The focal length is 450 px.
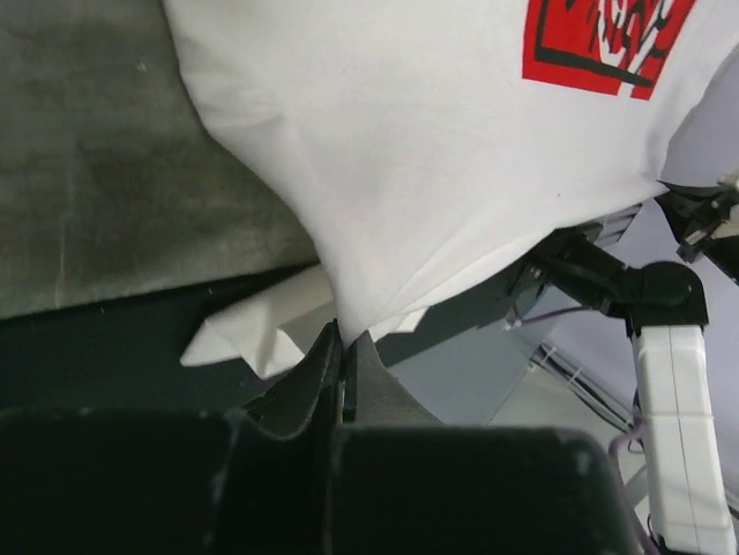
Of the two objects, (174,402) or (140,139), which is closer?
(140,139)

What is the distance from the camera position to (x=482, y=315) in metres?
0.460

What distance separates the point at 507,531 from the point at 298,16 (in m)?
0.150

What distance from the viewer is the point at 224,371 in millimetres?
223

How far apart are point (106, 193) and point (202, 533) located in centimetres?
13.1

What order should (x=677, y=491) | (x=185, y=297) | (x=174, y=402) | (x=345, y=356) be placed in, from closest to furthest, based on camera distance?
(x=345, y=356) → (x=185, y=297) → (x=174, y=402) → (x=677, y=491)

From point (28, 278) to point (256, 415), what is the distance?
107mm

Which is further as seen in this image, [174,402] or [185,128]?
[174,402]

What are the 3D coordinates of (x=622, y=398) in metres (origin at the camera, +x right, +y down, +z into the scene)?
(0.431, 0.199, 0.756)

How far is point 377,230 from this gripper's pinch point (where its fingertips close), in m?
0.054

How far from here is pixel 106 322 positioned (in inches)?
6.42

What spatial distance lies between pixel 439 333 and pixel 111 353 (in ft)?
0.938

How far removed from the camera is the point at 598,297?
0.456 meters

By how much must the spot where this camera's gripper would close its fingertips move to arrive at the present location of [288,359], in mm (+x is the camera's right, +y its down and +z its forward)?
(-33, 21, 74)

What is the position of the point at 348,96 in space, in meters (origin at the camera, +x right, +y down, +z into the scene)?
(-0.007, -0.068, 0.166)

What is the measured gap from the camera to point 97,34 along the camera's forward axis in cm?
11.1

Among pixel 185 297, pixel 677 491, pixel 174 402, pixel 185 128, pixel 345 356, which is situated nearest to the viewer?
pixel 345 356

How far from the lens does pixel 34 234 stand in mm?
129

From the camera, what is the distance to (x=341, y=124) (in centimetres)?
16.9

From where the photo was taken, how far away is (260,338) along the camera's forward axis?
20.7 cm

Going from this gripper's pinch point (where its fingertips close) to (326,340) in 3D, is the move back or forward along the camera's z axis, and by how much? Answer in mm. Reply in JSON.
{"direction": "back", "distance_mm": 24}

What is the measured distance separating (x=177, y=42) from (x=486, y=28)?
5.37 inches

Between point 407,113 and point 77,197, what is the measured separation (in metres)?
0.125

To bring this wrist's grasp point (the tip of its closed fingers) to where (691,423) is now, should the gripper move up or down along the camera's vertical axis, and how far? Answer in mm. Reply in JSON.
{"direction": "down", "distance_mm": 111}

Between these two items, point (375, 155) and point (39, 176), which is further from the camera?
point (375, 155)

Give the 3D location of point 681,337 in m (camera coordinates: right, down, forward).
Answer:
(0.292, 0.053, 0.416)

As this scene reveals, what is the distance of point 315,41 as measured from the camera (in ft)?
0.483
